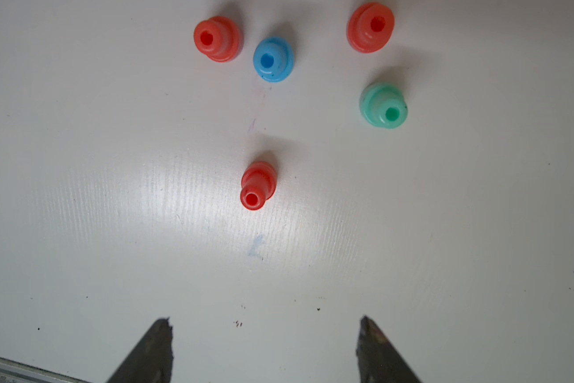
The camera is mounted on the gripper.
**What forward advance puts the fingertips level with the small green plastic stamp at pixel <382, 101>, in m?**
Approximately 0.106 m.

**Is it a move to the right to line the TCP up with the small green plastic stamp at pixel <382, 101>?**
Yes.

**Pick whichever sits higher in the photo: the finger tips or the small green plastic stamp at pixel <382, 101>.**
The small green plastic stamp at pixel <382, 101>.

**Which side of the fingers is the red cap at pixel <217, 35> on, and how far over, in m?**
Left: 0.028 m.

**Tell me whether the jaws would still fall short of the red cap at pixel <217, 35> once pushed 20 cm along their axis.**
No.

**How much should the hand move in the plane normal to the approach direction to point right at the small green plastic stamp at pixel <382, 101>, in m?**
Right: 0.066 m, up: 0.045 m.

